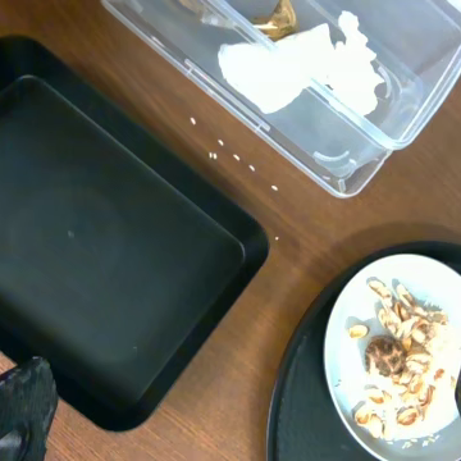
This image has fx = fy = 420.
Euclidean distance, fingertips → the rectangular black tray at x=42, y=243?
Approx. 11.3 in
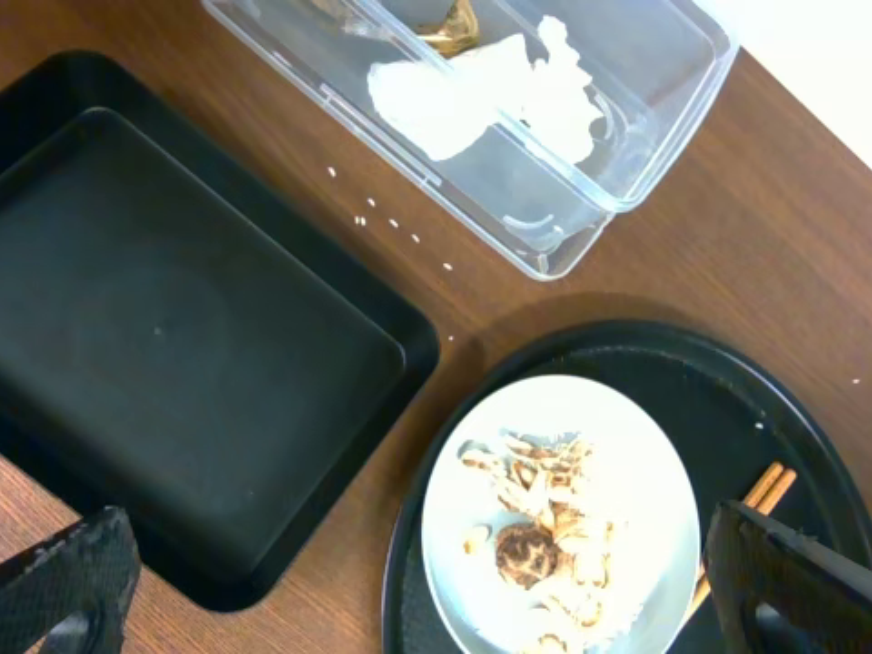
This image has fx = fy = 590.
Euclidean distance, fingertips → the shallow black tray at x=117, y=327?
Approx. 11.4 in
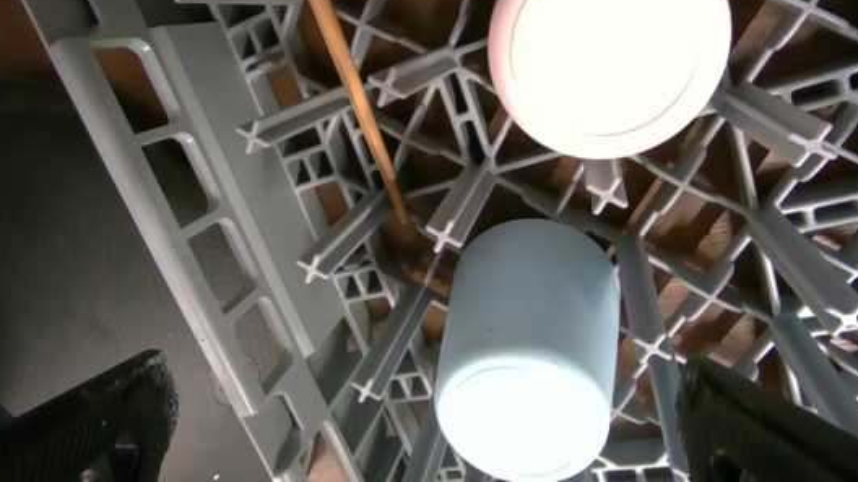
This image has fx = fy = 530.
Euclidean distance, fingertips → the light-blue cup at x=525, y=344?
Approx. 3.2 in
